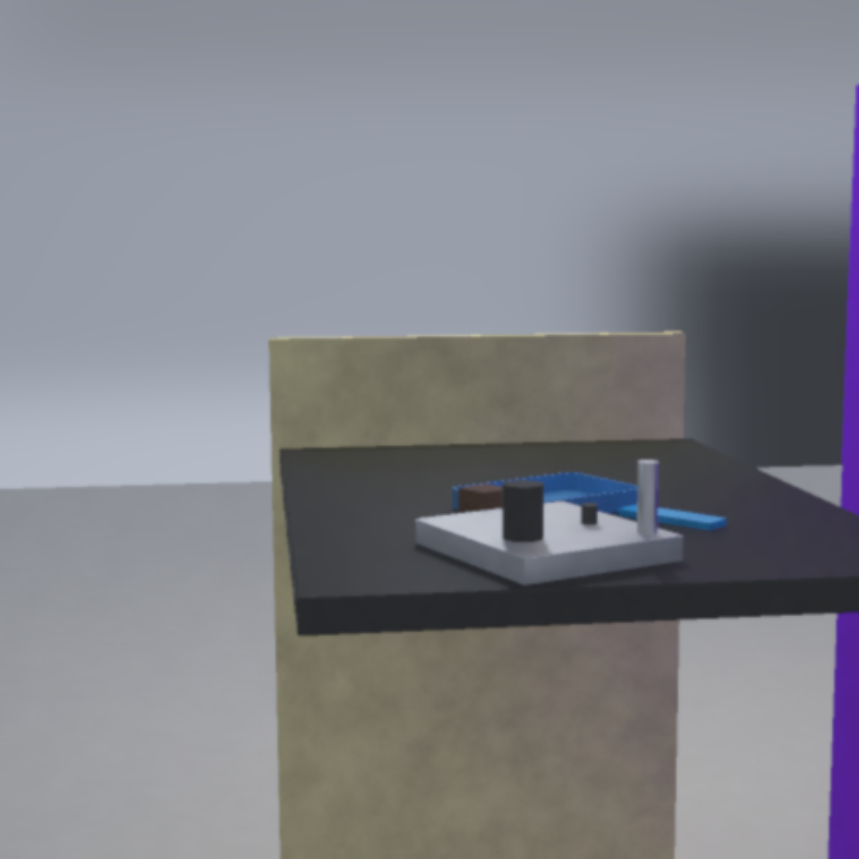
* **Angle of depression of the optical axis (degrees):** 8
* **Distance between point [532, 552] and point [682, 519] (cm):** 25.1
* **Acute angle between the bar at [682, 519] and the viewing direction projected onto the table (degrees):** 47
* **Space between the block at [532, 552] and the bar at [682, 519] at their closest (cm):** 6.8
